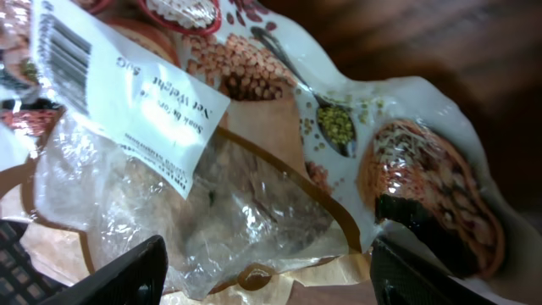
TCP correction for the packet at (377,138) (centimetres; count left and up as positive): -3, +4
